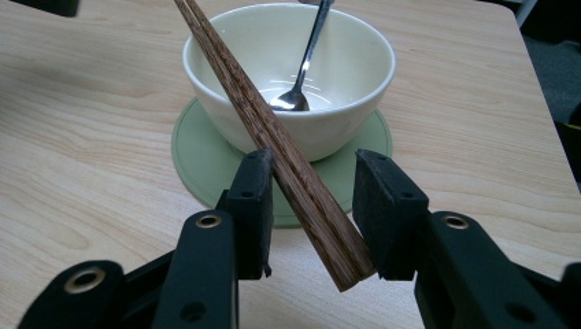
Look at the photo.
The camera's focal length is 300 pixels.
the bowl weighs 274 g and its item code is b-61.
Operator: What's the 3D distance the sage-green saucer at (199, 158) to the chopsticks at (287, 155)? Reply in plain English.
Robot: Roughly 0.118 metres.
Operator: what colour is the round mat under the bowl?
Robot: it's a soft sage green.
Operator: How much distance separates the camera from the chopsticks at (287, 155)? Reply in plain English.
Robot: The camera is 0.101 metres from the chopsticks at (287, 155).
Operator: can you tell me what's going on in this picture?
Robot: a black gripper is holding brown wooden chopsticks over a table, with a cream bowl and a metal spoon behind them on a round green mat.
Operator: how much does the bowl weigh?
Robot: 274 g
